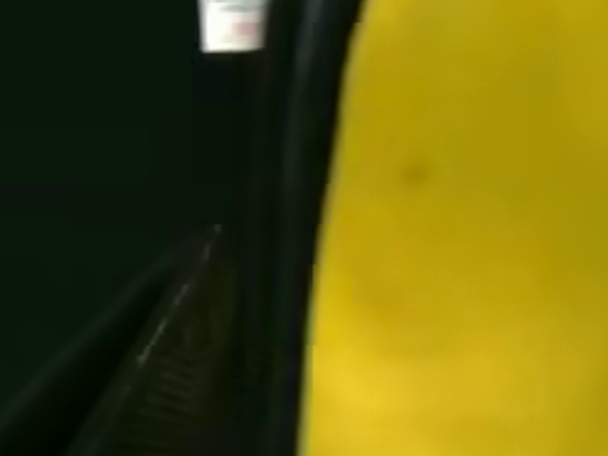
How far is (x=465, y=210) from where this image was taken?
214 mm

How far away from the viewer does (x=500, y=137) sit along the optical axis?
0.215m

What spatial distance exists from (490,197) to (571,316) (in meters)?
0.039

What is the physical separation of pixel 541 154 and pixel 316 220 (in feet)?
0.206

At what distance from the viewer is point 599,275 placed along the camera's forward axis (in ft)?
0.702

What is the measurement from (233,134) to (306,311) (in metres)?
0.049

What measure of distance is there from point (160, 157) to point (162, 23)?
0.034 m

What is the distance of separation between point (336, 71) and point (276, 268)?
5.2cm

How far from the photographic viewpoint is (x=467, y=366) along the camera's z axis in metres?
0.211

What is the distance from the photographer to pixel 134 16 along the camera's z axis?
0.224m

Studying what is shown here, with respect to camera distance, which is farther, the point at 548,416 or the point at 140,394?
the point at 548,416

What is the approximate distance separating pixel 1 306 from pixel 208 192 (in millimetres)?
57

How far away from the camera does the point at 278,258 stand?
0.696ft

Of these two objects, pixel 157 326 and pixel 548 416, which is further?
pixel 548 416

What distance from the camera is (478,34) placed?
0.706 feet

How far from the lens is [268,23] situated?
0.721ft

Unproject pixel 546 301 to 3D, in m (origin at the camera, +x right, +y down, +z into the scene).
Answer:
(0.066, 0.020, 0.213)

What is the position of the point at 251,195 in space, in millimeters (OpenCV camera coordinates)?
(-12, -8, 218)

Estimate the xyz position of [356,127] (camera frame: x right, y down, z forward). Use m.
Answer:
(0.015, -0.025, 0.213)

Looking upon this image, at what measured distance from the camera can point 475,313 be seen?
0.212 meters

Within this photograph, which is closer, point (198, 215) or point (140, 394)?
point (140, 394)
